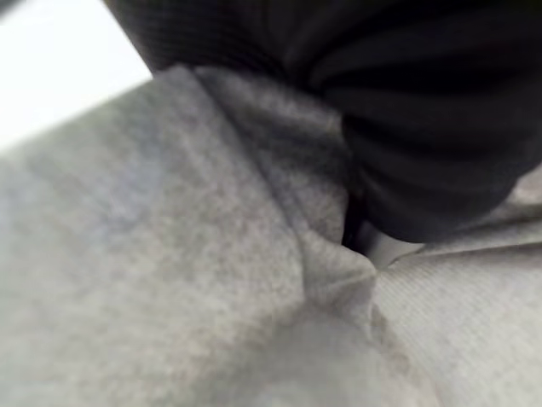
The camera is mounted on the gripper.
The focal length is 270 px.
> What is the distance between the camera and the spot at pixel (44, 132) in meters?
0.073
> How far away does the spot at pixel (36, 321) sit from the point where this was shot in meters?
0.064
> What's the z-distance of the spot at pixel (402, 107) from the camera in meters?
0.060
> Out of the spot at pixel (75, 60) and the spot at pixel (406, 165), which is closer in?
spot at pixel (406, 165)
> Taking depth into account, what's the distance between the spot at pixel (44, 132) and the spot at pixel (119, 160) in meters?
0.018
